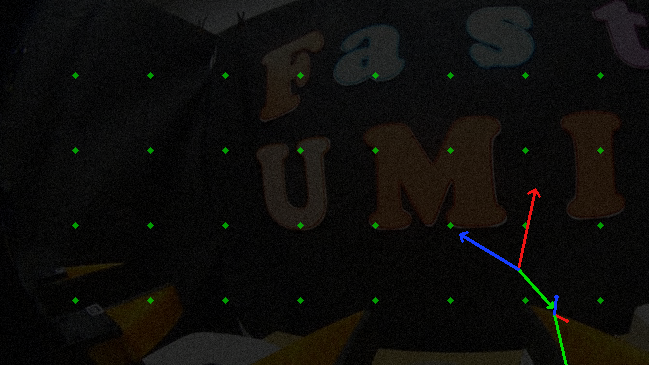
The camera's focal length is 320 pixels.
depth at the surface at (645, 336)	25.6 cm
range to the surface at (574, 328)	8.5 cm
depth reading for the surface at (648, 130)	45.2 cm
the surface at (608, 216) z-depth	51.2 cm
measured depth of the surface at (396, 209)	82.3 cm
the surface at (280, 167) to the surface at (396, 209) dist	44.2 cm
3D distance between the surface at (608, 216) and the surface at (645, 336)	38.0 cm
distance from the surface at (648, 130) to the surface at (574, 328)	83.2 cm
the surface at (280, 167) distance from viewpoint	105.8 cm
